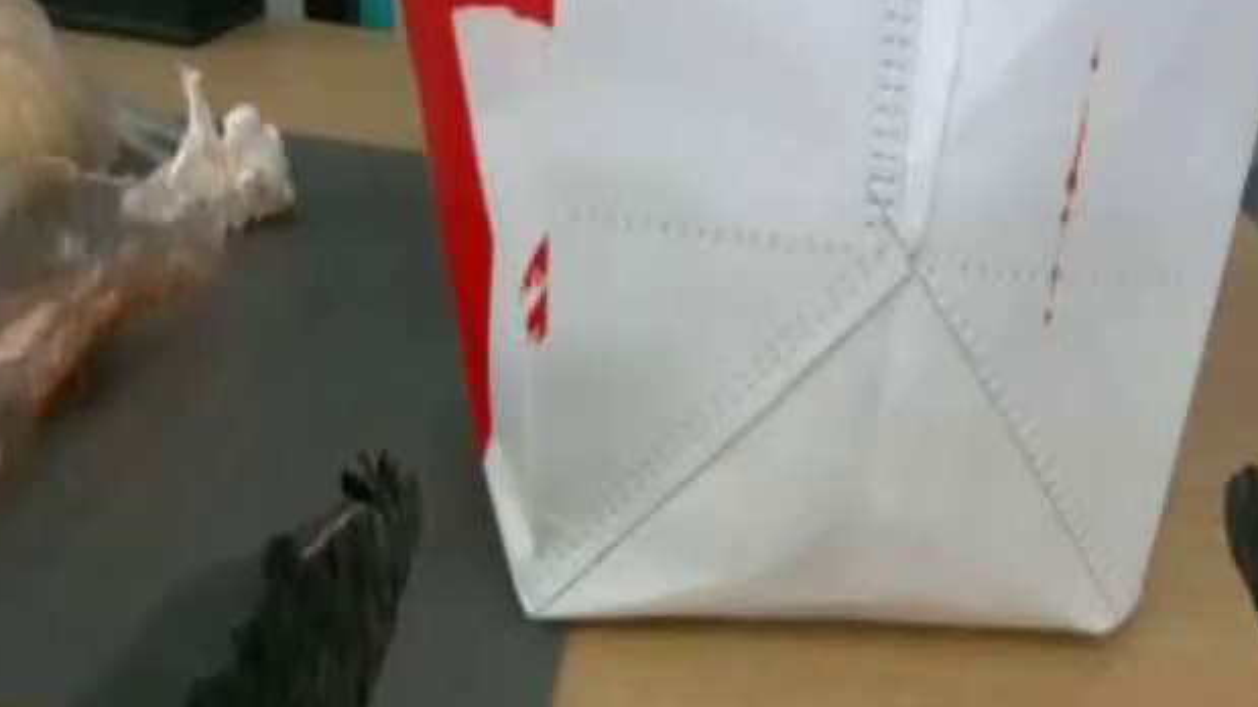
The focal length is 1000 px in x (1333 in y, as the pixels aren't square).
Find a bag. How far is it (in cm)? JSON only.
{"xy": [828, 173], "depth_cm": 26.3}
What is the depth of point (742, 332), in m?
0.28
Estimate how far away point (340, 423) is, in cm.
37.0
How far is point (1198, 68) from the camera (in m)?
0.27
